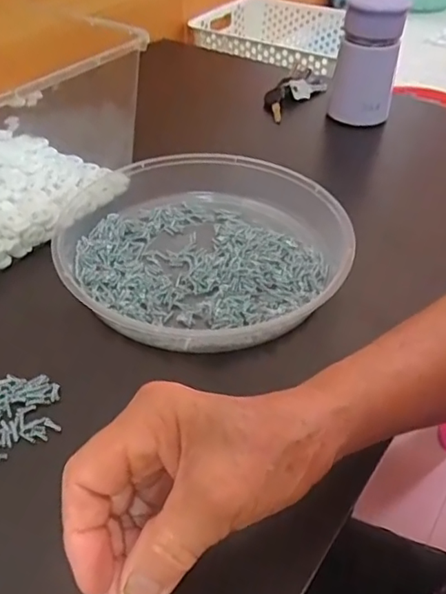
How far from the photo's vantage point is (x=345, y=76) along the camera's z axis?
0.642m

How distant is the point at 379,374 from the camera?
0.862 feet

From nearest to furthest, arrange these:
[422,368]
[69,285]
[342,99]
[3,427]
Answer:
[422,368] < [3,427] < [69,285] < [342,99]

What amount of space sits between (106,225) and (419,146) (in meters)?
0.415

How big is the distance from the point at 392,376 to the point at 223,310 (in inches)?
6.98

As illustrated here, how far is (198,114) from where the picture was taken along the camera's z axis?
2.552ft

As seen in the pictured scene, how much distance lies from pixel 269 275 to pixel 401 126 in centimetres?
34.4

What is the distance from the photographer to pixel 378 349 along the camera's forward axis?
0.920 feet

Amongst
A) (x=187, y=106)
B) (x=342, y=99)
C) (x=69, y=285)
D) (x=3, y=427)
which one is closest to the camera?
(x=3, y=427)

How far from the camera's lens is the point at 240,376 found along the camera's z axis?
395mm

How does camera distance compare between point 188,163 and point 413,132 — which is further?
point 413,132

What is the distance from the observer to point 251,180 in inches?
21.00

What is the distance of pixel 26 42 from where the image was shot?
2.322 ft

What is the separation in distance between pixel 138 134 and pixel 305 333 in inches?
18.90

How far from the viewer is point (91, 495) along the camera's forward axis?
211 millimetres

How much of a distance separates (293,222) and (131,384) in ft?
0.734

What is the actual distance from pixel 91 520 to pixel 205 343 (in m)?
0.186

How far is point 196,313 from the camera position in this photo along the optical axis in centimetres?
41.8

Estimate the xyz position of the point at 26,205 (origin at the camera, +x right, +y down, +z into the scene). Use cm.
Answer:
(-17.6, -8.2, 48.8)

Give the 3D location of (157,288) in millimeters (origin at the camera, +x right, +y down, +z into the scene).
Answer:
(-52, -7, 436)

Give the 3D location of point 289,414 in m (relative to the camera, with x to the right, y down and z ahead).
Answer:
(0.028, 0.049, 0.230)

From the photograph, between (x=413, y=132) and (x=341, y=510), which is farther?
(x=413, y=132)

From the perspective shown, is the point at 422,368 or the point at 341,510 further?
the point at 341,510
